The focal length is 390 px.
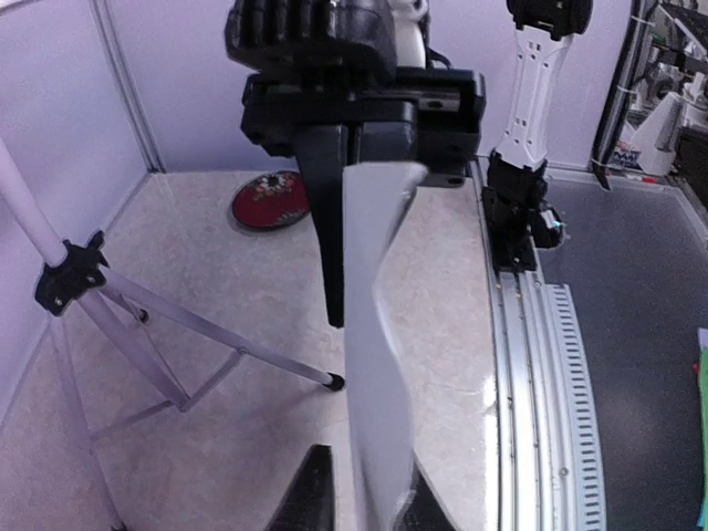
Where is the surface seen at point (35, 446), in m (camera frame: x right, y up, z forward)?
(-0.458, -0.258, 0.386)

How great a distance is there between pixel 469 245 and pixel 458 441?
0.316 meters

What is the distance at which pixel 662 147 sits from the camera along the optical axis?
687mm

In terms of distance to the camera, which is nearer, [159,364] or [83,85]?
[159,364]

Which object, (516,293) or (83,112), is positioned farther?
(83,112)

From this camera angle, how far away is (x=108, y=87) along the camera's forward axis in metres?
0.660

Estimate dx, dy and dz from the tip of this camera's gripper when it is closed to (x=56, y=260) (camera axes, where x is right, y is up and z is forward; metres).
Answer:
(-0.210, 0.055, 0.125)

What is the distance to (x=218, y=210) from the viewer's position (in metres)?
0.694

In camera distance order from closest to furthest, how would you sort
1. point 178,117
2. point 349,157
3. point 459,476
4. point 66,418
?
1. point 349,157
2. point 459,476
3. point 66,418
4. point 178,117

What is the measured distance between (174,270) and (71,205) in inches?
10.54

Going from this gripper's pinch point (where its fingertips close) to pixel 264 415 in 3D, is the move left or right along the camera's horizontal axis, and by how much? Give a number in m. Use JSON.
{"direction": "left", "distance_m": 0.109}

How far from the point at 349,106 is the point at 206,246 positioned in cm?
55.5

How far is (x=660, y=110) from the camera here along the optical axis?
64.6cm

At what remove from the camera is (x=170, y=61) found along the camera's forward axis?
669 millimetres

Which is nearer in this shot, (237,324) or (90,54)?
(237,324)

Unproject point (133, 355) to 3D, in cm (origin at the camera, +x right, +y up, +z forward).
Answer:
(-20.6, -8.3, 31.7)

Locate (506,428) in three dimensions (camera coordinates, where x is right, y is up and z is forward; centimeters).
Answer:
(17.6, -18.9, 40.5)

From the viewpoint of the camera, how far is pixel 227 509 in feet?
1.175

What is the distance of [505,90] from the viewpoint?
0.656 meters

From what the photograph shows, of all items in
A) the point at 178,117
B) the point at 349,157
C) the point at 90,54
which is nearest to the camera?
the point at 349,157

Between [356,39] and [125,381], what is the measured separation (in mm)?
545

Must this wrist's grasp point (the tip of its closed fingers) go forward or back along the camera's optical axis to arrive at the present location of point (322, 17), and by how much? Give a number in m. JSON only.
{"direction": "back", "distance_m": 0.022}

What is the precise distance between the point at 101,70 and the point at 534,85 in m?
0.801

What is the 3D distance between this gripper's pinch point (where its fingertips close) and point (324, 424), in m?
0.360

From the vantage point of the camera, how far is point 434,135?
155 mm

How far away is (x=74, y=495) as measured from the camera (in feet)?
1.145

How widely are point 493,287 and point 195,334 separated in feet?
1.422
